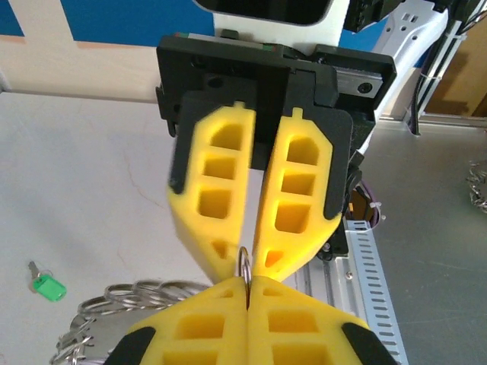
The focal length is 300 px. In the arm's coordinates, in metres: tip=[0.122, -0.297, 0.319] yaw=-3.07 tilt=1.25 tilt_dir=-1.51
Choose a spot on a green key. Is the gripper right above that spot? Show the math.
Green key: at (47, 287)
Going straight down, the gripper lands: below the image
Error right in the image ≈ -0.258 m
Error up in the image ≈ 0.143 m
Image right, in the arm's axes = (cos(yaw), sin(yaw)) = (cos(-3.07), sin(-3.07)) = (-0.997, -0.072)
Image up, in the arm's axes = (-sin(yaw), cos(yaw)) = (0.072, -0.997)
Move = error right × image right + error up × image up = -0.258 × (-0.997, -0.072) + 0.143 × (0.072, -0.997) = (0.268, -0.124) m
Target = tip + move = (0.122, -0.297) + (0.268, -0.124) = (0.390, -0.421) m
Distance to move = √(0.268² + (-0.124)²) = 0.295 m
Lined up (within 0.02 m)? 0.295 ≥ 0.02, so no
